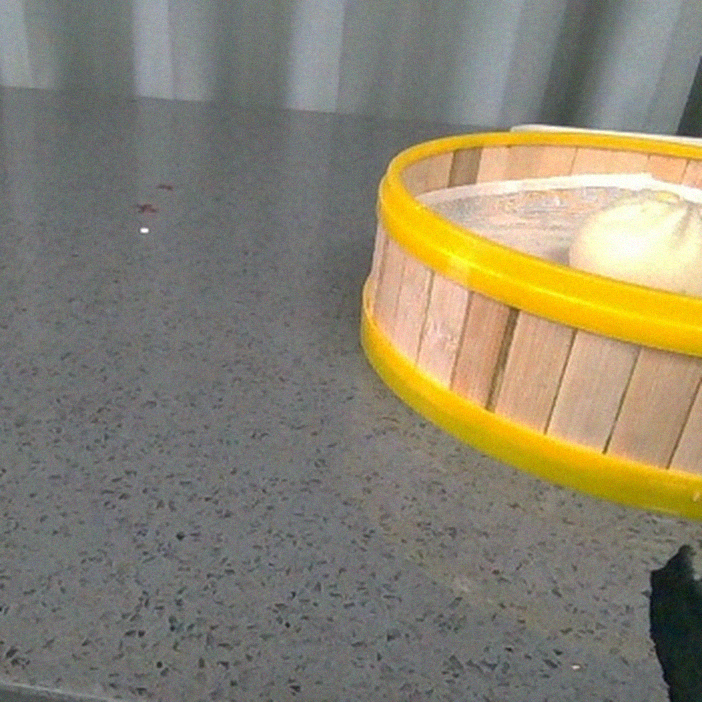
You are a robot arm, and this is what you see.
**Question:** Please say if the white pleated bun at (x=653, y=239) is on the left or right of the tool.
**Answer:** Right, I think.

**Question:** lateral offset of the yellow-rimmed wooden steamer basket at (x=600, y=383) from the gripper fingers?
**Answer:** Looks like 9.7 cm right.

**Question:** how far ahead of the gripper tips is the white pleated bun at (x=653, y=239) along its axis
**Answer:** The white pleated bun at (x=653, y=239) is 21.2 cm ahead.

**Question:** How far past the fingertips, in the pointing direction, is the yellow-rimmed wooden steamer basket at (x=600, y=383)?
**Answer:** 12.9 cm ahead.

